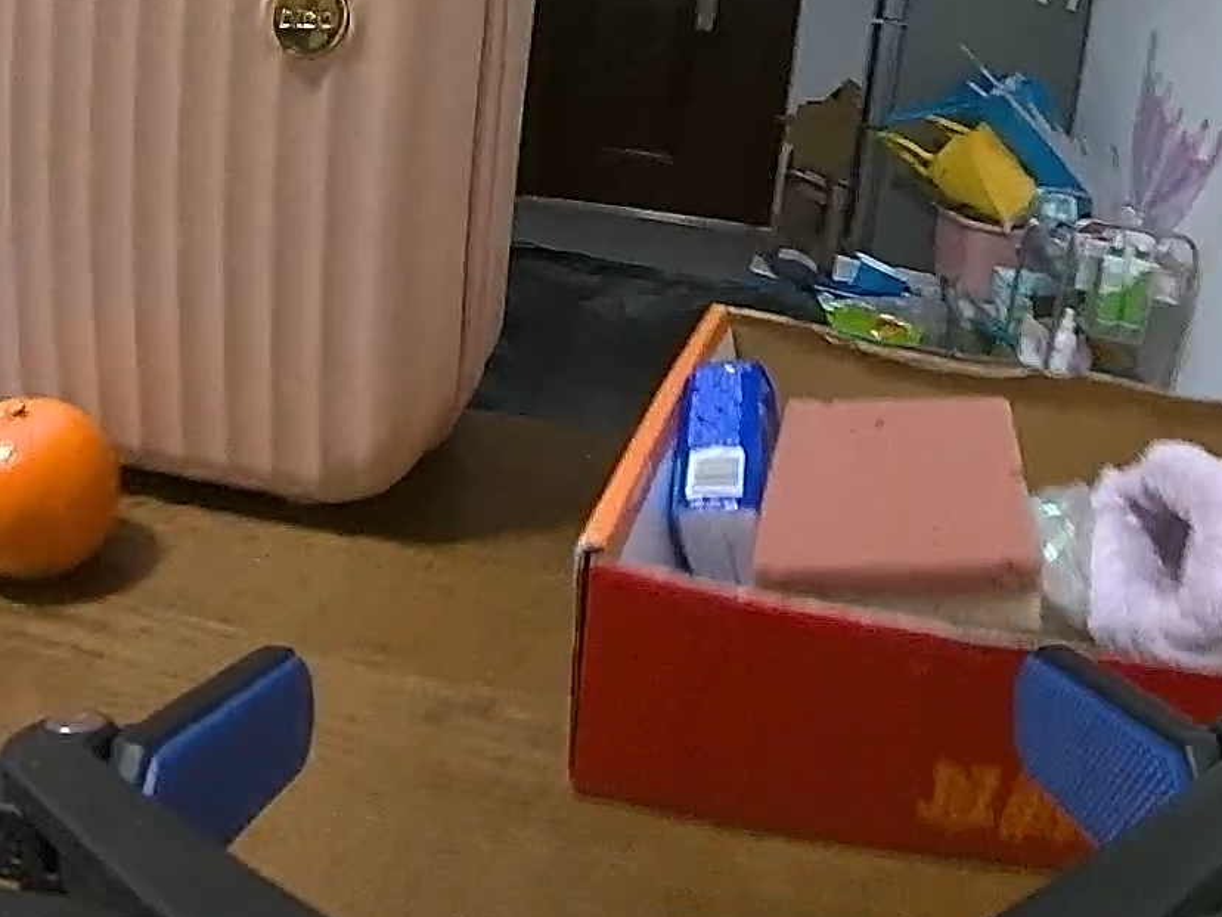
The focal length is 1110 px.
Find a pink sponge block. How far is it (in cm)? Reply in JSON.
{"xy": [893, 498], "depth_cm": 28.1}
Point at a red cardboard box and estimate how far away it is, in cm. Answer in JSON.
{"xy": [822, 713], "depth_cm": 24.1}
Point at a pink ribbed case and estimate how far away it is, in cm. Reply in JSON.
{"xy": [158, 166], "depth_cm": 33.0}
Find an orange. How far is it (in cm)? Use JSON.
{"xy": [28, 483], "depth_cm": 29.6}
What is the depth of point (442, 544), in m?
0.377
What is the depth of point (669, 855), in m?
0.247
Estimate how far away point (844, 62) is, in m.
4.429
